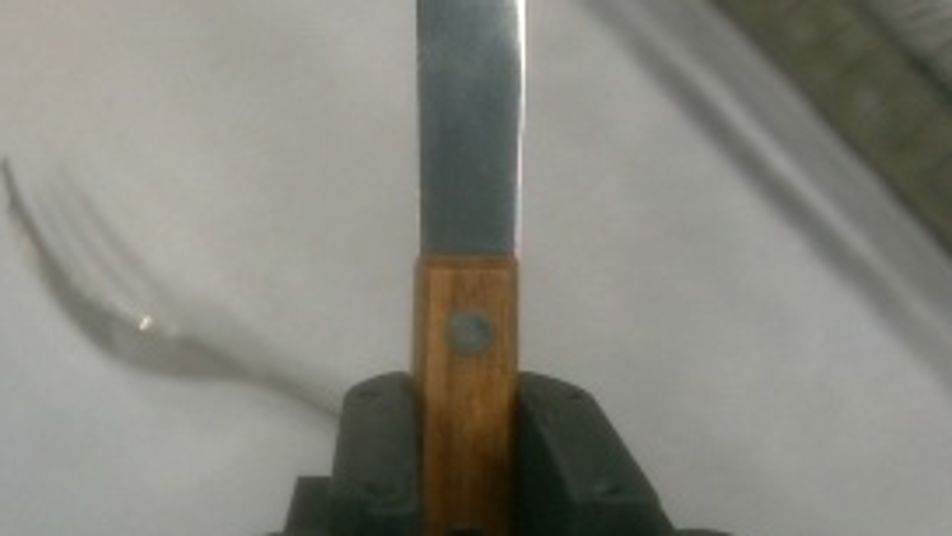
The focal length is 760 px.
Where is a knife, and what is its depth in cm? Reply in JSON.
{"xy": [484, 194], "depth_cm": 8.7}
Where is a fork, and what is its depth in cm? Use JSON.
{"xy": [131, 313], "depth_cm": 17.2}
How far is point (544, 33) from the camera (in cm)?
18.7
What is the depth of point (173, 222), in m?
0.18
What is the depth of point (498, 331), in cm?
8.3
